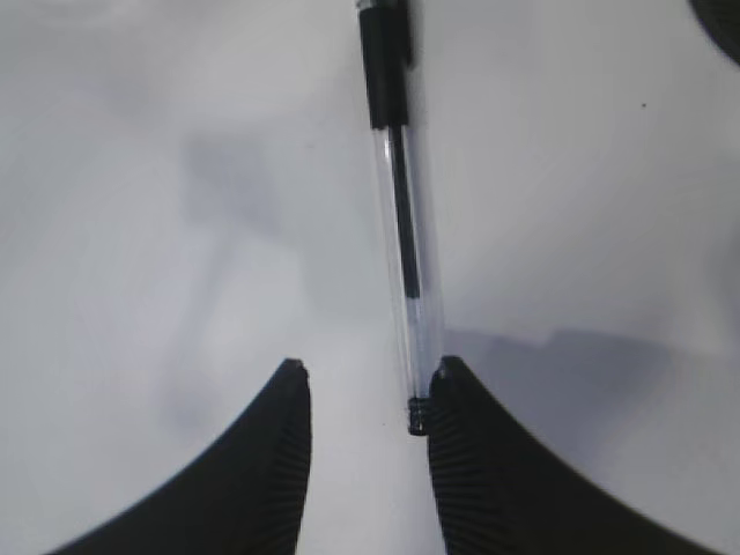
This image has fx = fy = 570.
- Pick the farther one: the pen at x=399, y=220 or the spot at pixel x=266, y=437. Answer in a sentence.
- Between the pen at x=399, y=220 and the spot at pixel x=266, y=437, the greater distance from the camera belongs to the pen at x=399, y=220.
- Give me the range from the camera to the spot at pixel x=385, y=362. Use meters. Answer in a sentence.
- Looking through the camera, the spot at pixel x=385, y=362 is about 0.160 m away.
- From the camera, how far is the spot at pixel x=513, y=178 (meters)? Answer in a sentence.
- Measured from the camera, the spot at pixel x=513, y=178 is 0.152 m away.
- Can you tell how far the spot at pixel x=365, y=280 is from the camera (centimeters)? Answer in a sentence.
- The depth of the spot at pixel x=365, y=280 is 15.9 cm.
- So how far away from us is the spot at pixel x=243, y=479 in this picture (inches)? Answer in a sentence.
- The spot at pixel x=243, y=479 has a depth from the camera of 3.0 in.
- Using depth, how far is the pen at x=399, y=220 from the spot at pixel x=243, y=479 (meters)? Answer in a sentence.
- Measured in 3D, the distance from the pen at x=399, y=220 to the spot at pixel x=243, y=479 is 0.092 m.
